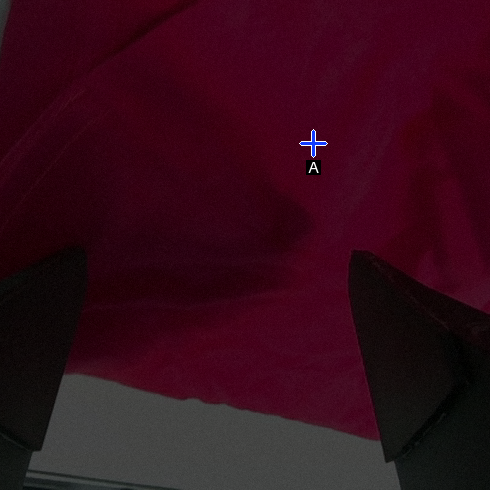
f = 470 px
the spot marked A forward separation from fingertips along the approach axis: 33 millimeters
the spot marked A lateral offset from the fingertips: 32 millimeters to the right
